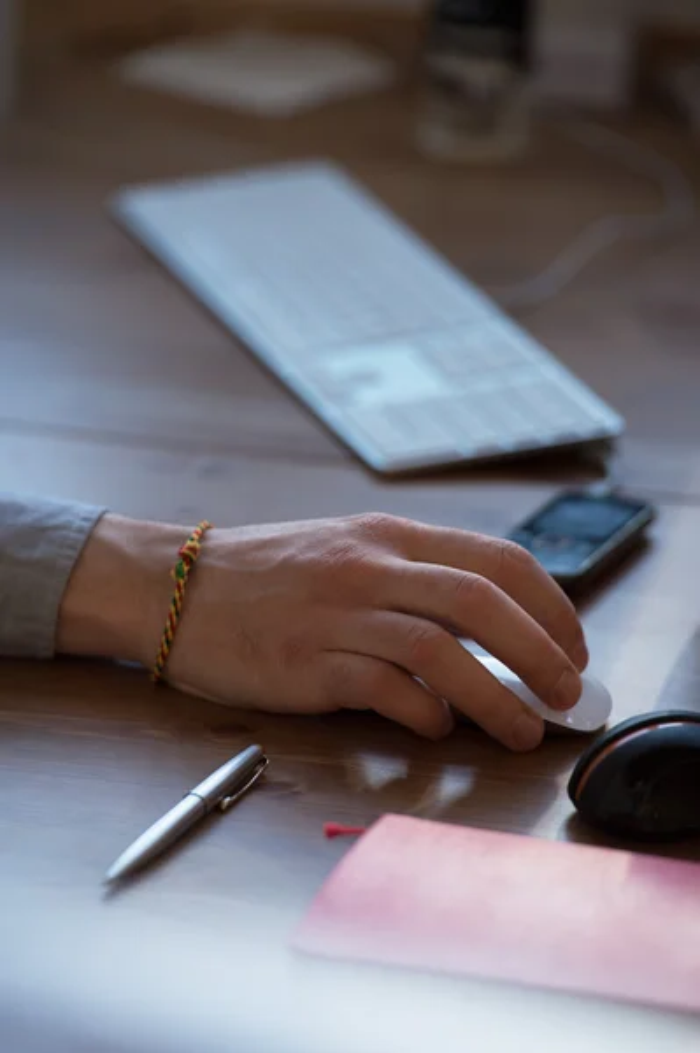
Camera-to-black smartphone range, in cm? A rough figure will do. Digits only.
115
Compute the depth of the point at <283, 176> in camera coordinates. Answer in cm. A rough figure will do. Digits only.
161
Am I right that the white keyboard is closer to the camera than the white computer mouse, or not?
no
Please identify which of the silver pen and the white paper is nearest the camera.
silver pen
Are the camera and the point at <442, 662> more than 200 cm apart?
no
Which is nearer in depth, the point at <430, 790> or the point at <458, 162>?
point at <430, 790>
Based on this photo, what's the distance between the white computer mouse at <562, 718> and the white keyboard at <364, 318>, in cm? A rough figure will do. Digits only.
42
